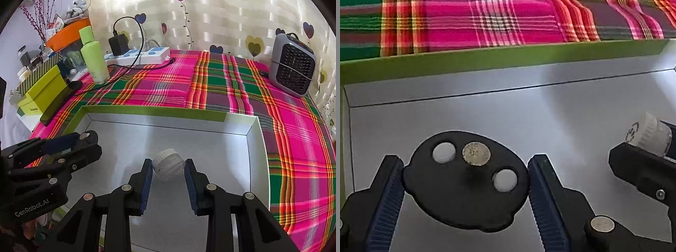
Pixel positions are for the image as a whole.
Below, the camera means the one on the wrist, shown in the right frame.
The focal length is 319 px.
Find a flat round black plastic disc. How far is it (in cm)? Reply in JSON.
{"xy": [468, 187], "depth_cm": 10.4}
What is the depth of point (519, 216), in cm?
13.6
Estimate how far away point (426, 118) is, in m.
0.161
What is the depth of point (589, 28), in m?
0.231
